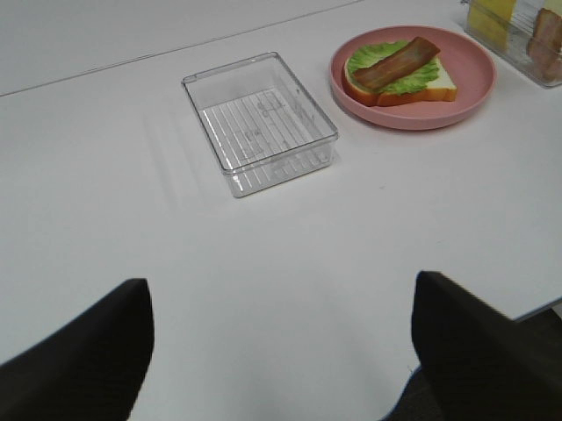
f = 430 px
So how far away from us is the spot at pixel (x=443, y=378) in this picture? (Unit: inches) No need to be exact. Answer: Somewhere near 4 in.
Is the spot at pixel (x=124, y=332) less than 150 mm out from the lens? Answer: Yes
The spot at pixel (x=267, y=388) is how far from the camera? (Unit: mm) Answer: Close to 343 mm.
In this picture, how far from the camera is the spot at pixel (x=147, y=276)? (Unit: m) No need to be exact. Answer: 0.42 m or so.
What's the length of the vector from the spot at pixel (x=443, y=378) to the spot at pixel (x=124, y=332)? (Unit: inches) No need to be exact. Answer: 3 in
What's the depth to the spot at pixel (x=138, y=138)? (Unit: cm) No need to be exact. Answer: About 56 cm from the camera.
